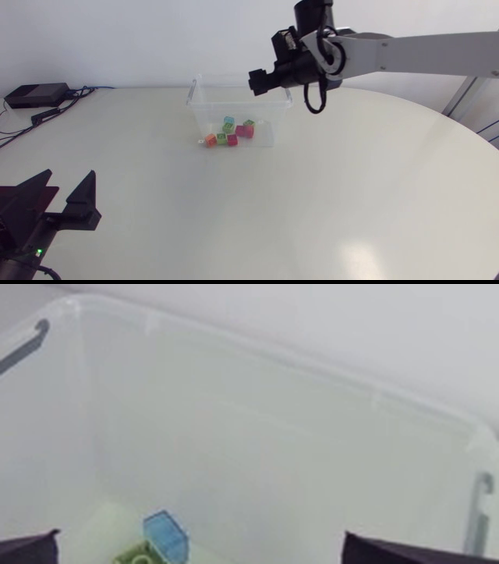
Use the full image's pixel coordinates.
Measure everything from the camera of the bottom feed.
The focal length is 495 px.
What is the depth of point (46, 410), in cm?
32.3
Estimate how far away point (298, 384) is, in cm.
27.2
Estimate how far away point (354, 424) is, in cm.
26.4
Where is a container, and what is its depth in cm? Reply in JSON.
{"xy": [248, 380], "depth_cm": 28.7}
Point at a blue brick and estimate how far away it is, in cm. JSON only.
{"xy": [163, 530], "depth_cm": 34.9}
